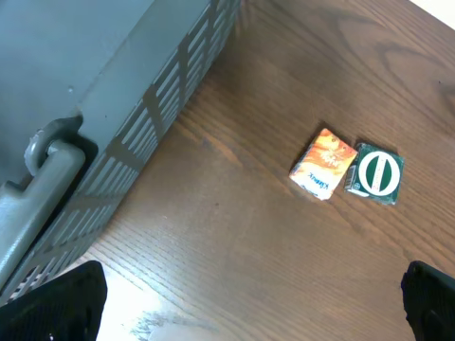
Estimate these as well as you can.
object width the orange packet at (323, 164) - 2.1 inches
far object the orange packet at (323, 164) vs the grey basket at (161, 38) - the orange packet
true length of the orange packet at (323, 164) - 2.9 inches
